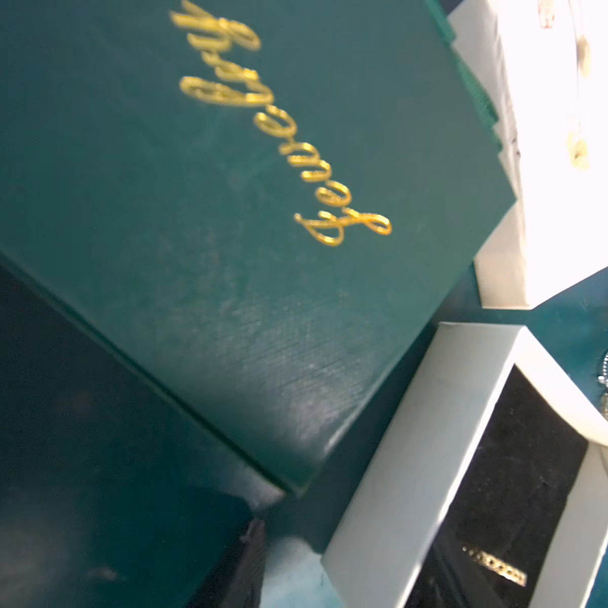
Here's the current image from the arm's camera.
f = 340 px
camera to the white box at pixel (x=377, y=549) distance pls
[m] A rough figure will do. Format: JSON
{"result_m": 0.09}

